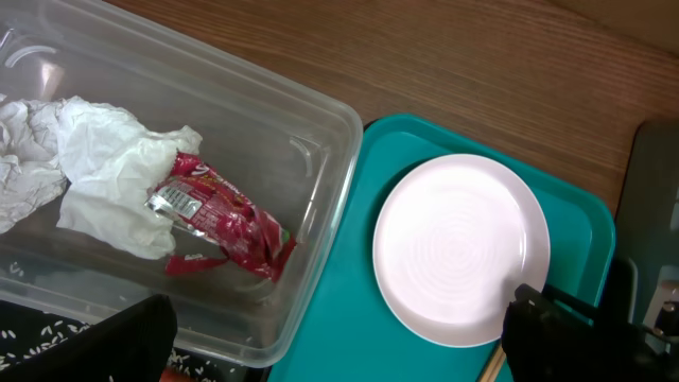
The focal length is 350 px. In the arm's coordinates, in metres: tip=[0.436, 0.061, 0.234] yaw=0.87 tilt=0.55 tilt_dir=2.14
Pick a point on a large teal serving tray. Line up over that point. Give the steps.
Large teal serving tray: pixel (354, 346)
Where the gripper would land: (294, 244)
Offset right in the image ≈ 0.060 m
Offset up in the image ≈ -0.100 m
Image right, in the arm's axes = (cos(yaw), sin(yaw)) = (cos(0.87), sin(0.87)) = (0.645, 0.764)
Image up, in the arm's axes = (-sin(yaw), cos(yaw)) = (-0.764, 0.645)
Move = offset right × image right + offset up × image up = 0.060 × (0.645, 0.764) + (-0.100) × (-0.764, 0.645) = (0.115, -0.019) m
New position = tip + move = (0.436, 0.061) + (0.115, -0.019) = (0.551, 0.042) m
Distance to move = √(0.115² + (-0.019)²) = 0.117 m
Lined up before the move (within 0.02 m)? 0.117 ≥ 0.02, so no
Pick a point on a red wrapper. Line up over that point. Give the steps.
Red wrapper: pixel (202, 201)
Where the gripper would land: (294, 244)
Offset right in the image ≈ -0.070 m
Offset up in the image ≈ 0.036 m
Image right, in the arm's axes = (cos(yaw), sin(yaw)) = (cos(0.87), sin(0.87)) = (0.645, 0.764)
Image up, in the arm's axes = (-sin(yaw), cos(yaw)) = (-0.764, 0.645)
Move = offset right × image right + offset up × image up = -0.070 × (0.645, 0.764) + 0.036 × (-0.764, 0.645) = (-0.073, -0.030) m
New position = tip + move = (0.436, 0.061) + (-0.073, -0.030) = (0.363, 0.031) m
Distance to move = √((-0.073)² + (-0.030)²) = 0.079 m
Lined up before the move (within 0.02 m)? 0.079 ≥ 0.02, so no
